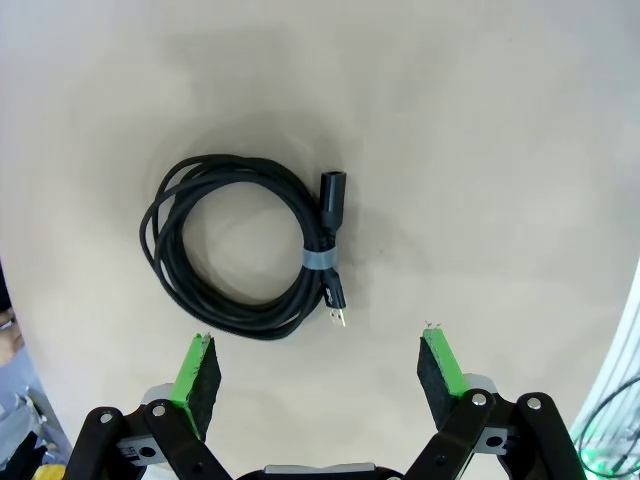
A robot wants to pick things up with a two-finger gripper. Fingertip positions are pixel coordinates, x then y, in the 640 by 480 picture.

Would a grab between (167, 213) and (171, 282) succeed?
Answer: No

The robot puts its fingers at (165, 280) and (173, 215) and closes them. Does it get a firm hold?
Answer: No

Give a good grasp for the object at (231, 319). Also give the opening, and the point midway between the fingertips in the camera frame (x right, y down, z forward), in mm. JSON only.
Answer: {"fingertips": [[268, 280], [312, 330]], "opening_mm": 45, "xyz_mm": [-18, 39, 239]}

